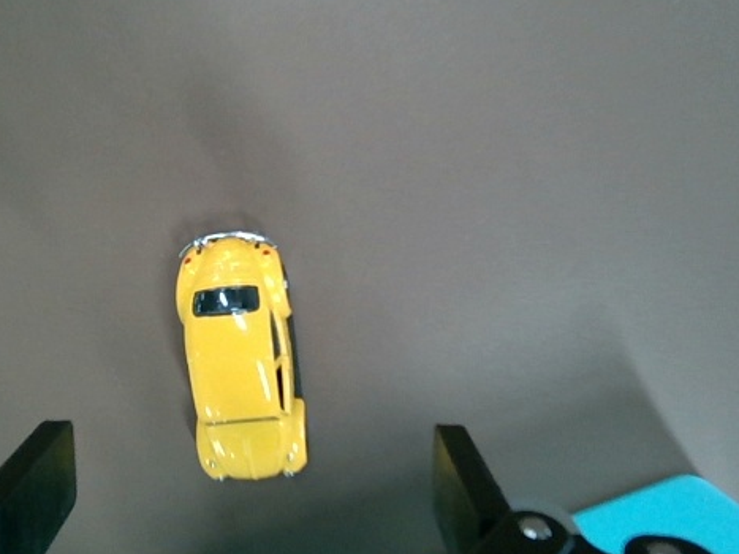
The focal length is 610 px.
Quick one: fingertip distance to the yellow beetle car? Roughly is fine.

0.08 metres

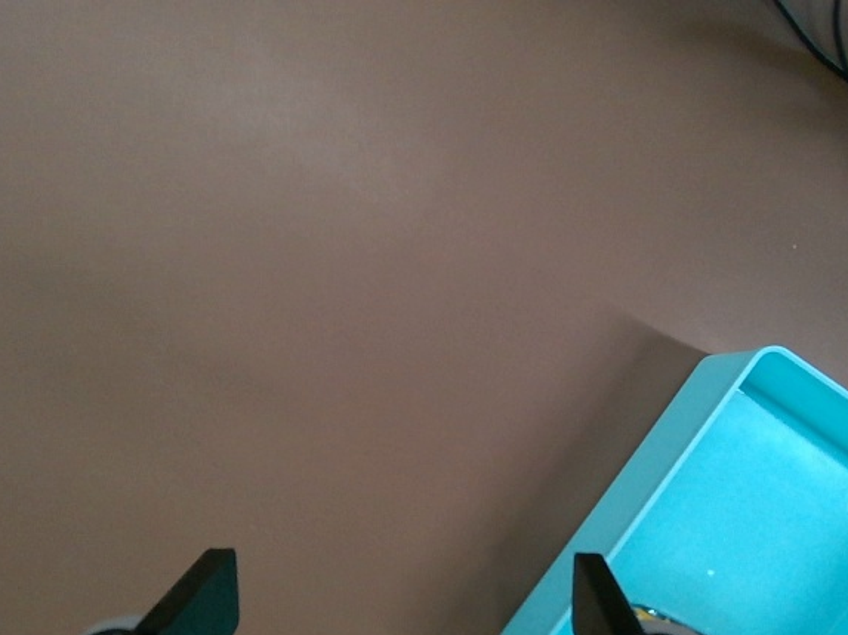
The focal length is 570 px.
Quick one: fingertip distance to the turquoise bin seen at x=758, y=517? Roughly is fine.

0.41 metres

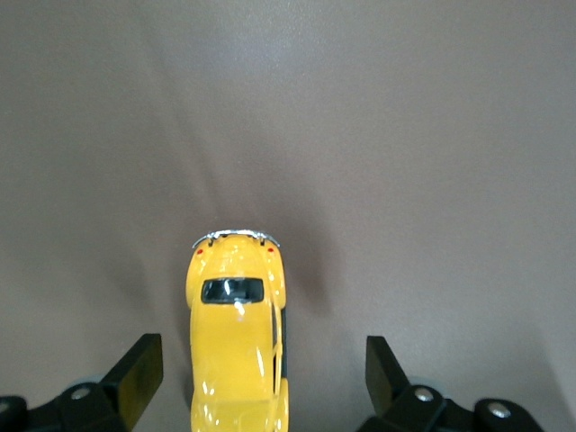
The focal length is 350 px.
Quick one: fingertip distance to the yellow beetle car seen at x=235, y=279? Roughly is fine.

0.04 metres

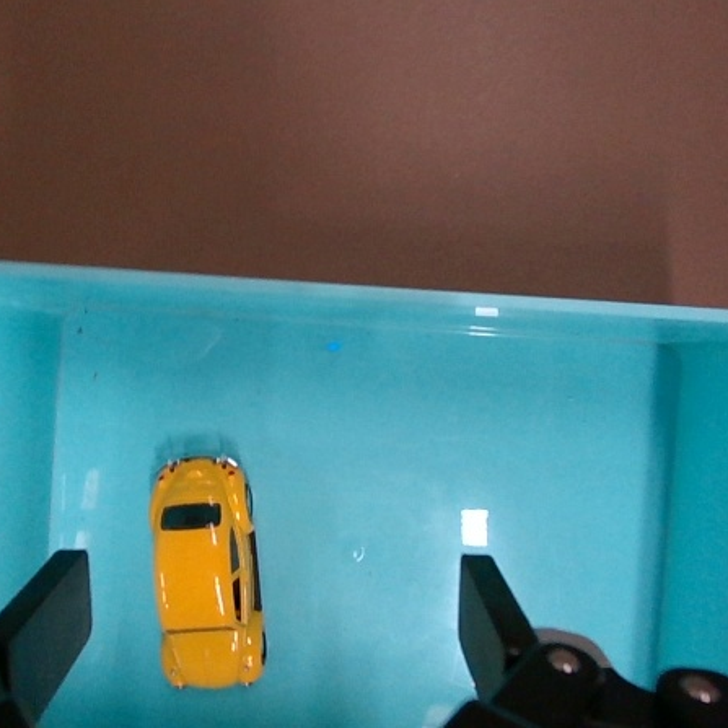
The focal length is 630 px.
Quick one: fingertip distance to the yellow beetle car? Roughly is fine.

0.13 metres

